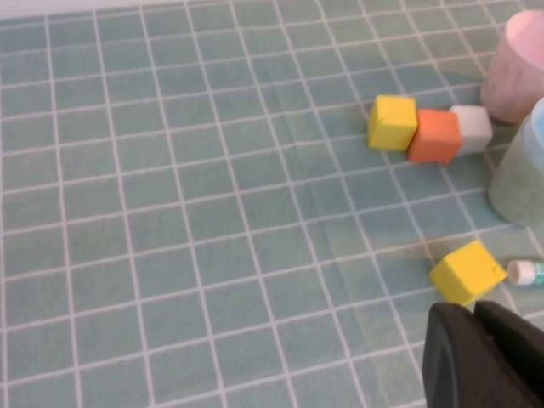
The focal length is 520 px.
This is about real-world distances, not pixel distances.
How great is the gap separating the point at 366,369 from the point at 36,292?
25.4 cm

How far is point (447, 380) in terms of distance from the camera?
99 millimetres

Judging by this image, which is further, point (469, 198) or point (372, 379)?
point (469, 198)

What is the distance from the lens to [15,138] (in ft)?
1.519

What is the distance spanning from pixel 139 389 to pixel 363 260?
198 mm

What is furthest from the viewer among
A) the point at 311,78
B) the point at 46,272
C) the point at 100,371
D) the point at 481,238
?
the point at 311,78

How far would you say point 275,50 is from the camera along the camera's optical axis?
0.544 metres

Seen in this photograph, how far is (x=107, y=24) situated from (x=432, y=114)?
343 millimetres

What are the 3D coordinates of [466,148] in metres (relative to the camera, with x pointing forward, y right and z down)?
(0.482, 0.179, -0.057)

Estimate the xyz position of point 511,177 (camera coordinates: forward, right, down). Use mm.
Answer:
(422, 193, -26)

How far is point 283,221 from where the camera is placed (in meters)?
0.440

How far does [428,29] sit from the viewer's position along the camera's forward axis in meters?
0.584

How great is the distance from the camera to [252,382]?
0.373 m

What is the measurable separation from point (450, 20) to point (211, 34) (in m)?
0.274

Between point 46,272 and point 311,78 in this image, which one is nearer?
point 46,272

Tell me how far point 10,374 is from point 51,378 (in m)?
0.028

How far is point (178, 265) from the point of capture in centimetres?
41.3

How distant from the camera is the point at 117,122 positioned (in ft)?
1.576

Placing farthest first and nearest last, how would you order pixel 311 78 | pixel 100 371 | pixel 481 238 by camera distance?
pixel 311 78
pixel 481 238
pixel 100 371

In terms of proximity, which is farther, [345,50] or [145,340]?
[345,50]

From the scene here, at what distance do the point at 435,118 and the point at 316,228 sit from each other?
0.482 ft

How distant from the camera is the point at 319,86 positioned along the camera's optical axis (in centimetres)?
52.3

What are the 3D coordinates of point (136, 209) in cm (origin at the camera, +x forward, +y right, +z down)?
(43.6, -11.5, 0.0)
